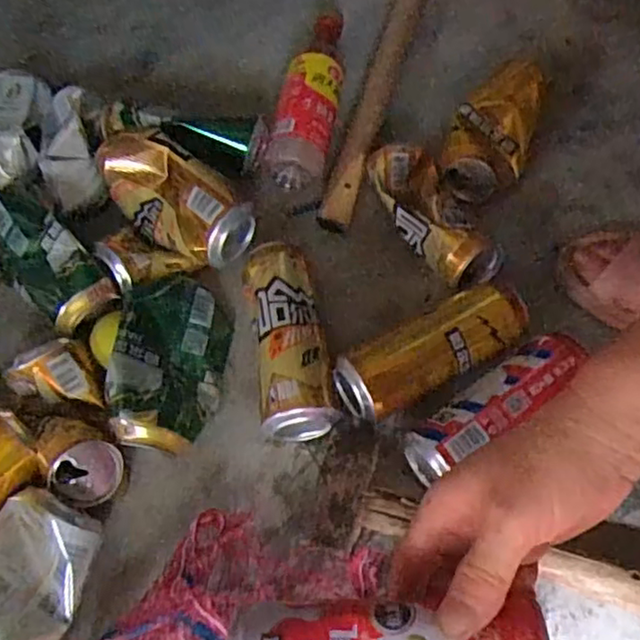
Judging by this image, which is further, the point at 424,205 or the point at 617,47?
the point at 617,47

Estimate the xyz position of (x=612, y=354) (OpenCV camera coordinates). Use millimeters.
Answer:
(128, 15, 286)

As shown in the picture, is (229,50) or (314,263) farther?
(229,50)

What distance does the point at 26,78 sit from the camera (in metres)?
0.69

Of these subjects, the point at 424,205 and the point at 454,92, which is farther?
the point at 454,92

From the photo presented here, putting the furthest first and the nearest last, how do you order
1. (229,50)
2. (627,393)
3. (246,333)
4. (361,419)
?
(229,50), (246,333), (361,419), (627,393)

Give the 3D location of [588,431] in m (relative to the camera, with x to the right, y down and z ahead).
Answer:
(0.113, 0.047, 0.275)

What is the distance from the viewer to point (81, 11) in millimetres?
832

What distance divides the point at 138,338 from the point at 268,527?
186 millimetres

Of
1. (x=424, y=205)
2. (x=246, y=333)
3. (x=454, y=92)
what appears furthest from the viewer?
(x=454, y=92)

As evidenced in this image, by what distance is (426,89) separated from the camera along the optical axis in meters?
0.76

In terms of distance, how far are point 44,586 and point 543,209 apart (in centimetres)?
57.3

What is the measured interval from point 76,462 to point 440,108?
535mm

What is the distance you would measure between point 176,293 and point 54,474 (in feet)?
0.58

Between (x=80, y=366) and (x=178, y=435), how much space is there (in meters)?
0.10

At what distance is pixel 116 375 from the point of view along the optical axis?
0.52m

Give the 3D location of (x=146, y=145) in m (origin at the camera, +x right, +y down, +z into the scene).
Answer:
(-0.159, -0.160, 0.600)

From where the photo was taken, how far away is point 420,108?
29.42 inches

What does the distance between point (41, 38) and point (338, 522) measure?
698 mm

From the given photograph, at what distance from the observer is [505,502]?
271 millimetres

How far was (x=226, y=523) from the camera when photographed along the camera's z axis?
51.4 cm

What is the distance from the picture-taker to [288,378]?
51.0 centimetres

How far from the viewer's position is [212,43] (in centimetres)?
90.2
